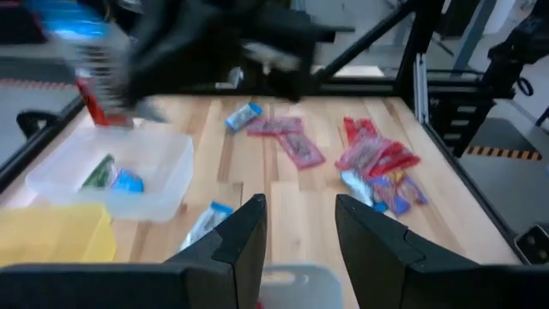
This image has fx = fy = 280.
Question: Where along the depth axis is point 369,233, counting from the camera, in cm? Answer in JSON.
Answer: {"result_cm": 7.6}

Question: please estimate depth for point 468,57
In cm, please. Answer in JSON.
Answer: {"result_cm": 221.2}

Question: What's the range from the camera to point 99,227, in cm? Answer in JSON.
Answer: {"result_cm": 30.0}

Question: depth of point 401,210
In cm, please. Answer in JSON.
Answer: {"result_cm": 40.2}

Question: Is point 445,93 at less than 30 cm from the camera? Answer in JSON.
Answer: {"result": false}

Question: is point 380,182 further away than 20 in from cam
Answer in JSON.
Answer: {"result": false}

